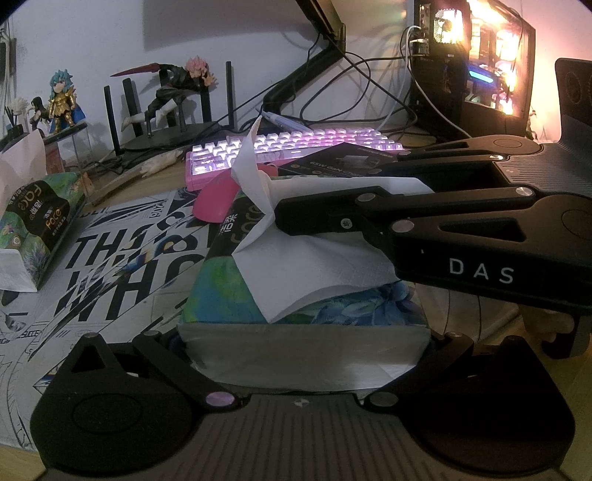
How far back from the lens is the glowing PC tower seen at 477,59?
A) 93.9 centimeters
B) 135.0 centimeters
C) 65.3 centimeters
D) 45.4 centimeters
D)
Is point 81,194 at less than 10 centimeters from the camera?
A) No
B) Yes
A)
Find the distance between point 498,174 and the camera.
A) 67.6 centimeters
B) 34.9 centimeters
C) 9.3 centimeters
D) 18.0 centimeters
C)
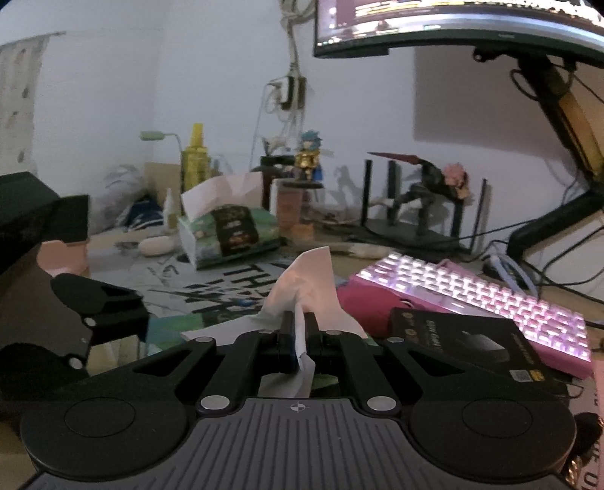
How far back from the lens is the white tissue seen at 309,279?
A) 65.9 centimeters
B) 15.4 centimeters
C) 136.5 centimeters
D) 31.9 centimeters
B)
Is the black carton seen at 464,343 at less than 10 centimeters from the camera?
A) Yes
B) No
B)
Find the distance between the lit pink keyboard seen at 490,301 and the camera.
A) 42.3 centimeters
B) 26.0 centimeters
B)
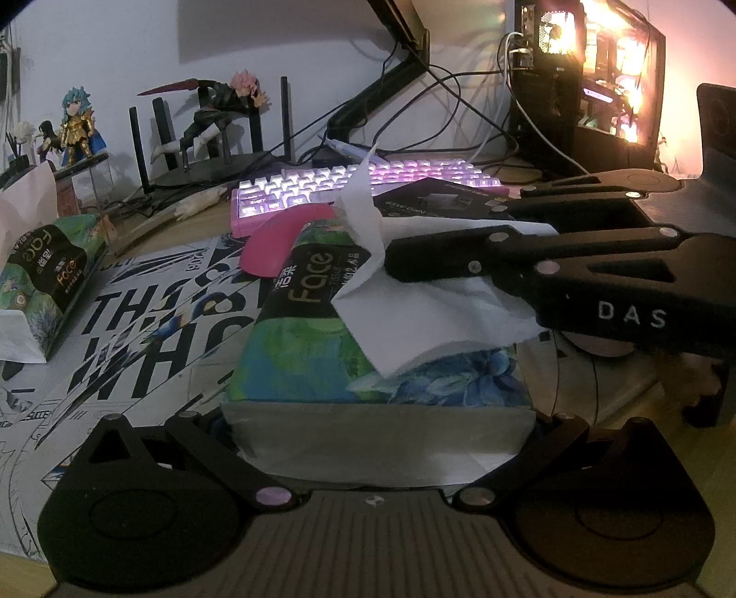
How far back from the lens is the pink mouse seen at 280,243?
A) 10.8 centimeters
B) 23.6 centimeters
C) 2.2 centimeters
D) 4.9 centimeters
B)
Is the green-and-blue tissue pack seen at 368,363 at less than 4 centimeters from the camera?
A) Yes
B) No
B)
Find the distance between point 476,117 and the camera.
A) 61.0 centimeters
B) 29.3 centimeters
A)
